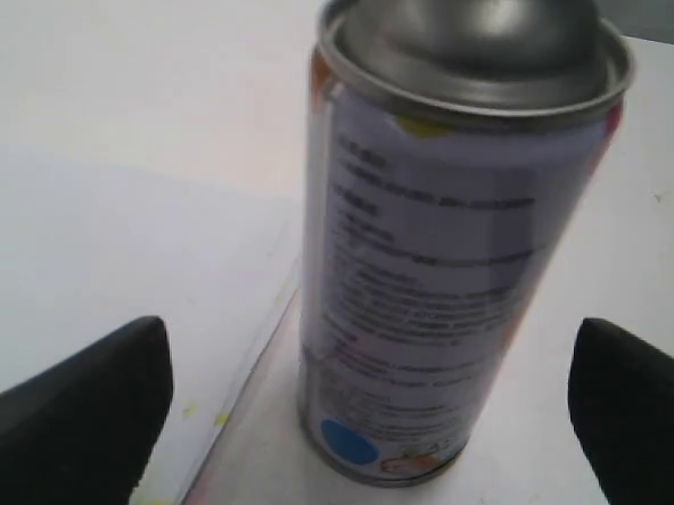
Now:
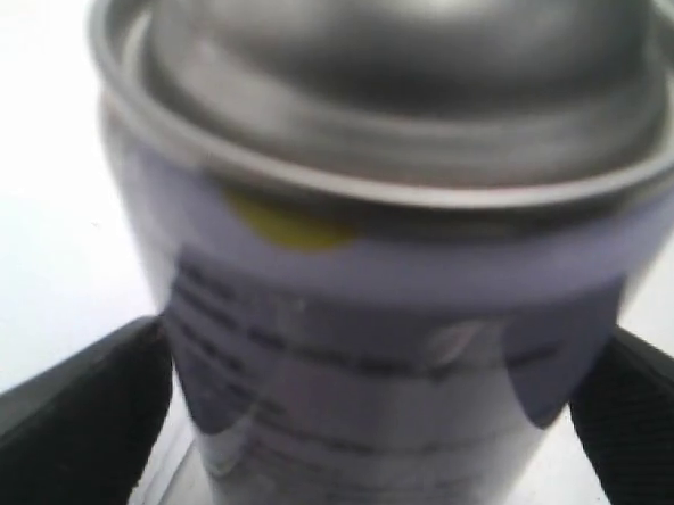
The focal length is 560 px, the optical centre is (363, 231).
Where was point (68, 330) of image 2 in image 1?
[167, 272]
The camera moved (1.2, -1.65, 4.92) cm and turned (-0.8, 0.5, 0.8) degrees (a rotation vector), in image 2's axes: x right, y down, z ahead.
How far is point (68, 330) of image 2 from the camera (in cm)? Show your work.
Match in image 1: (167, 272)
Lens distortion: small
Corrected for the turn = (167, 272) rotated by (0.8, -0.5, -0.8) degrees = (162, 267)
Disparity in x = 162 - 68 = 94 px
Pixels from centre = 162 - 363 = -201 px
Depth = (focal length × move right - pixels from centre × move ahead) / disparity = (560 × 1.2 - (-201) × 4.92) / 94 = (672 - (-988.92)) / 94 = 1660.92 / 94 = 17.7 cm
